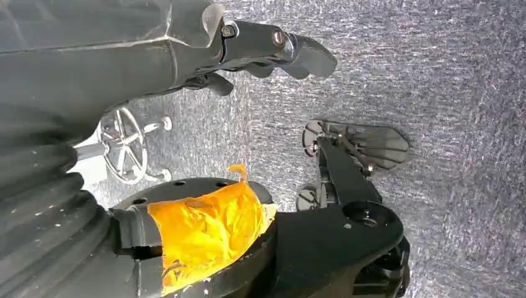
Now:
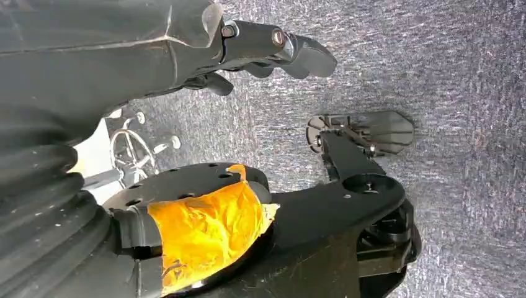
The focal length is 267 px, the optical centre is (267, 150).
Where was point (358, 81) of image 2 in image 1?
[362, 93]
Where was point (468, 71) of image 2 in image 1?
[470, 101]
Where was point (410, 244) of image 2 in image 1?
[402, 280]
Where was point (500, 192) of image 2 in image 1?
[479, 219]
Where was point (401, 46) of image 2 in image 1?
[410, 65]
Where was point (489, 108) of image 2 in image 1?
[483, 140]
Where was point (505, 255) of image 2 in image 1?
[473, 278]
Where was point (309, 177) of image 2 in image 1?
[298, 179]
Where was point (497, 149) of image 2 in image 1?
[484, 180]
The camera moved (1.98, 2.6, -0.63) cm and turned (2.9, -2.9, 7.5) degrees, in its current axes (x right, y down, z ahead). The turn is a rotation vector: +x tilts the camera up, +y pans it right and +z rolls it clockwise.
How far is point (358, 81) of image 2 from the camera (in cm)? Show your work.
Same point in image 1: (362, 93)
Lens distortion: small
Corrected for the turn = (362, 93) rotated by (-2.9, 2.9, -7.5) degrees = (369, 93)
Disparity in y = 93 - 81 = 12 px
Pixels from centre = 93 - 150 = -57 px
Depth = (focal length · move down - pixels from centre · move ahead) / disparity = (267 · 2.6 - (-57) · (-0.63)) / 12 = (694.2 - 35.91) / 12 = 658.29 / 12 = 54.9 cm
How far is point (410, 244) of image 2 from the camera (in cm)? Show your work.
Same point in image 1: (402, 280)
Lens distortion: small
Corrected for the turn = (402, 280) rotated by (-2.9, 2.9, -7.5) degrees = (441, 280)
Disparity in y = 280 - 244 = 36 px
Pixels from centre = 280 - 150 = 130 px
Depth = (focal length · move down - pixels from centre · move ahead) / disparity = (267 · 2.6 - 130 · (-0.63)) / 36 = (694.2 - (-81.9)) / 36 = 776.1 / 36 = 21.6 cm
